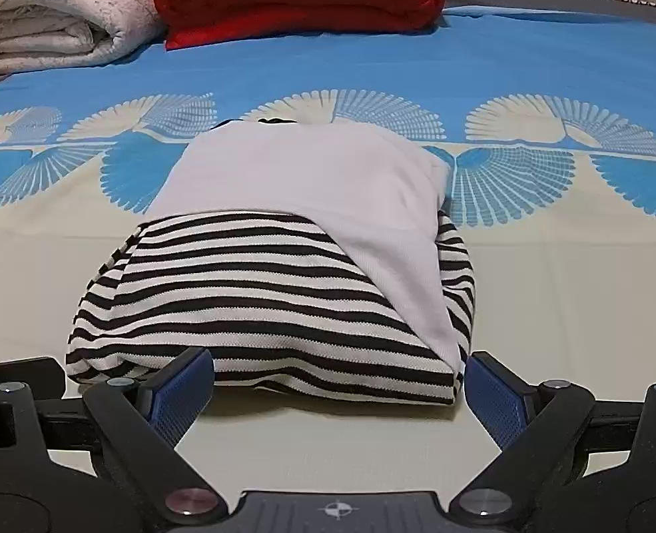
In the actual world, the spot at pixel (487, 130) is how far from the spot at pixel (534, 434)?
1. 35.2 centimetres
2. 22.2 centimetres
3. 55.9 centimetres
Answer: 3.
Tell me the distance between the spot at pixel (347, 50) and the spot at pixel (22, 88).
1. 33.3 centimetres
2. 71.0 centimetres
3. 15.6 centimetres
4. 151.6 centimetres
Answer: 2.
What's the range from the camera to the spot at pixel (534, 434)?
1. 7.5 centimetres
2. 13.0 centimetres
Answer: 1.
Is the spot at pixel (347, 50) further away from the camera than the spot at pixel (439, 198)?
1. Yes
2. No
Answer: 1.
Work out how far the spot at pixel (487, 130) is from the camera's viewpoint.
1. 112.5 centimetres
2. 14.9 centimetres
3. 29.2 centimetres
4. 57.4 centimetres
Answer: 4.
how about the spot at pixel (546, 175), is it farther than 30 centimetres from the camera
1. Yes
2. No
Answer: 1.
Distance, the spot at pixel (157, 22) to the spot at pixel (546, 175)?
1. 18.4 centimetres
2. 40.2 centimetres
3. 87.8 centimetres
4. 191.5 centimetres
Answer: 3.
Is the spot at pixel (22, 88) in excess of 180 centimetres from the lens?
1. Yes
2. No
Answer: 2.
